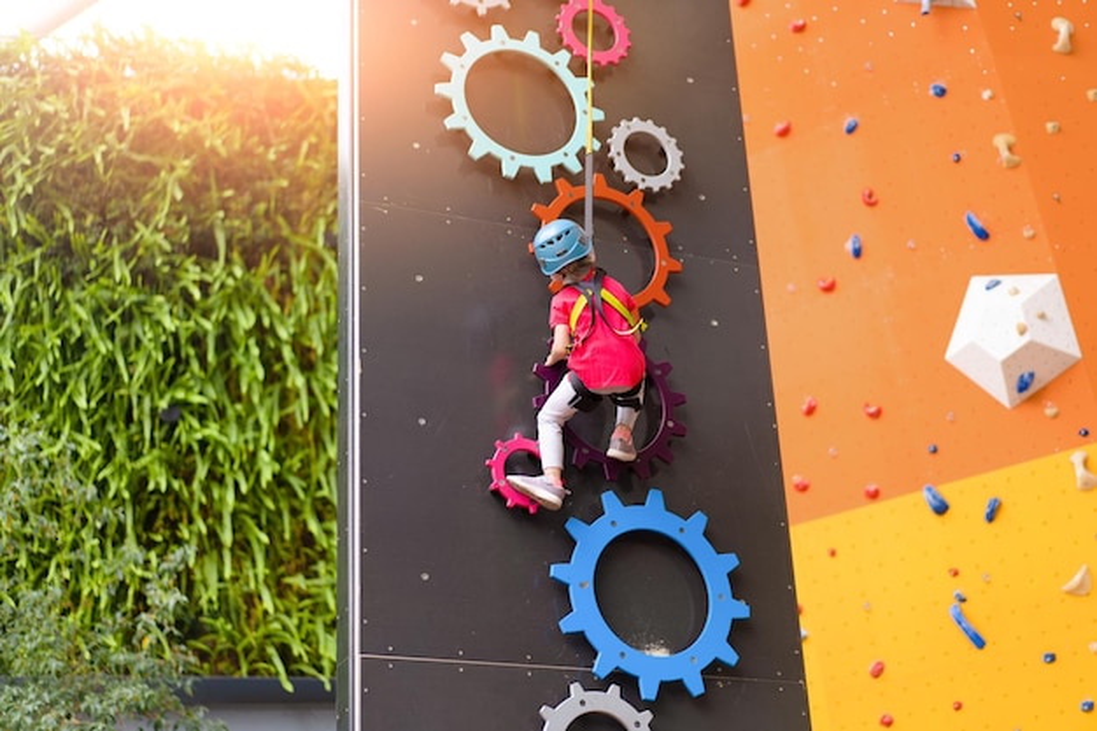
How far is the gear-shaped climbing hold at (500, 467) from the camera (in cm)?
361.3
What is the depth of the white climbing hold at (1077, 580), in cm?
389.7
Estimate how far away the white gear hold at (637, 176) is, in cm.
419.5
